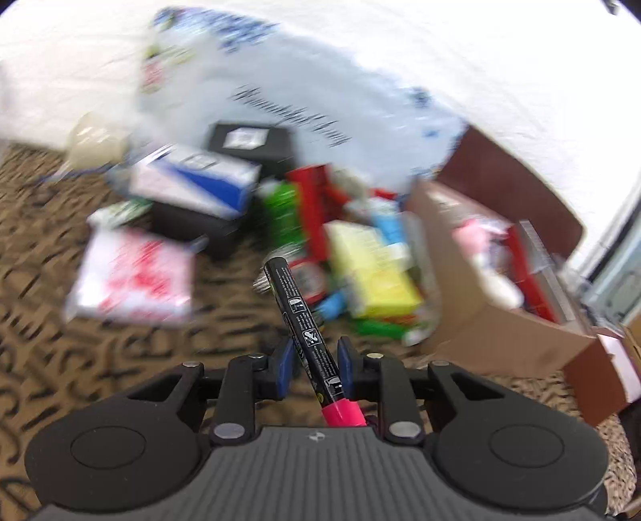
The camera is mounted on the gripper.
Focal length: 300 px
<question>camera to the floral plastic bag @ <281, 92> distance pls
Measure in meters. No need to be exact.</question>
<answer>0.35 meters</answer>
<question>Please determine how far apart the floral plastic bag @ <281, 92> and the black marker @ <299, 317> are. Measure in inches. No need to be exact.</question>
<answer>13 inches</answer>
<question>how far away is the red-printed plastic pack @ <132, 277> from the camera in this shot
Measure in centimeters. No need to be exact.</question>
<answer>20 centimeters</answer>
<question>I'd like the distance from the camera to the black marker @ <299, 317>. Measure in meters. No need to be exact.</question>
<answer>0.15 meters</answer>
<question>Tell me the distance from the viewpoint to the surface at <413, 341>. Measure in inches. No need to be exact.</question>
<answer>12 inches</answer>
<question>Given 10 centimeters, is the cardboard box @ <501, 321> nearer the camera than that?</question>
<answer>no</answer>
